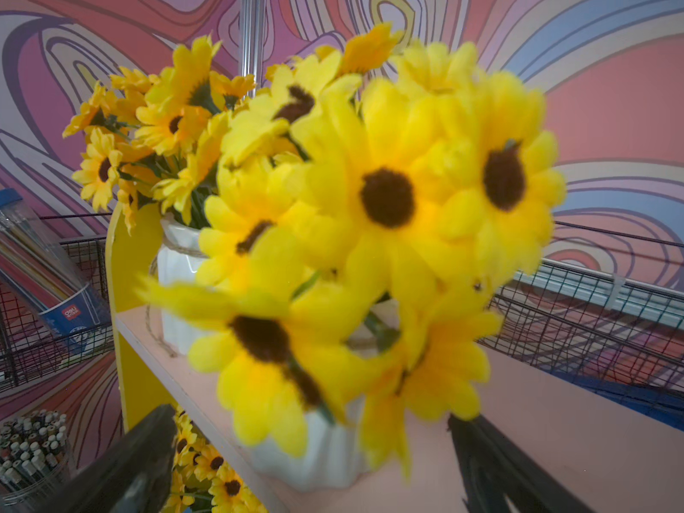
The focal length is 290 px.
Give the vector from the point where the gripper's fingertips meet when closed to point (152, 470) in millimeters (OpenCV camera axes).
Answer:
(-46, 7, -17)

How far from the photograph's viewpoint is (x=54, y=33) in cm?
35.1

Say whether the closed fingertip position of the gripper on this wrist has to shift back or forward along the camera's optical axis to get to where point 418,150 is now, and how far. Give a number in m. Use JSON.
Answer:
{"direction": "back", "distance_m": 0.036}

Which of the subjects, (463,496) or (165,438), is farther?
(463,496)

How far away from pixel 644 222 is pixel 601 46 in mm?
185

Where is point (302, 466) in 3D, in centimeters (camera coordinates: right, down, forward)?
(-1.8, 8.5, 12.3)

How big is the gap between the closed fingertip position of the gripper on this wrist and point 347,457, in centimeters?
4.5

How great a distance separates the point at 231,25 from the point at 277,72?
2.036ft

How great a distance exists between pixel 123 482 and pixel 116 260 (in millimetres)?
192

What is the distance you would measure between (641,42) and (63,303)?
2.310 ft

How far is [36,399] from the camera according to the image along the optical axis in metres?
0.43

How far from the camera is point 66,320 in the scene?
32.9 centimetres

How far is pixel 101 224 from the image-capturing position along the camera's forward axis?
43.0cm

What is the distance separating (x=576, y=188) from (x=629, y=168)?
44mm

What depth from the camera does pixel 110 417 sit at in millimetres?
535

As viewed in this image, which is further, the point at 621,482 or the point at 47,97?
the point at 47,97

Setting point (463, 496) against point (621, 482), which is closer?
point (463, 496)

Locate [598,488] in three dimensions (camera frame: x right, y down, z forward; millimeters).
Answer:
(125, 106, 154)

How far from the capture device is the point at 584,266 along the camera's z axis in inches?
14.64

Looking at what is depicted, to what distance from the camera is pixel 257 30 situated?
22.26 inches

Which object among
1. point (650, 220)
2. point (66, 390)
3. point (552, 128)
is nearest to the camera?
point (650, 220)

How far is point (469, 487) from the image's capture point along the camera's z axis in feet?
0.29

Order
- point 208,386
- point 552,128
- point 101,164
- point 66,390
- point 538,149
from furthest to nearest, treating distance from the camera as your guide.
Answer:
point 66,390 > point 552,128 > point 208,386 > point 101,164 > point 538,149

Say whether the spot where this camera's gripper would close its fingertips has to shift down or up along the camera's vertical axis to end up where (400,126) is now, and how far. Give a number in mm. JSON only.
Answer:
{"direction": "up", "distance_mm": 75}

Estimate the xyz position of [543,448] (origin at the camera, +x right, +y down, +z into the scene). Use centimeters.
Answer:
(11.0, 9.9, 17.1)

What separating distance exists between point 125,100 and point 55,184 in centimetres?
37.5

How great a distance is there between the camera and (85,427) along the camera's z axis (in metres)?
0.50
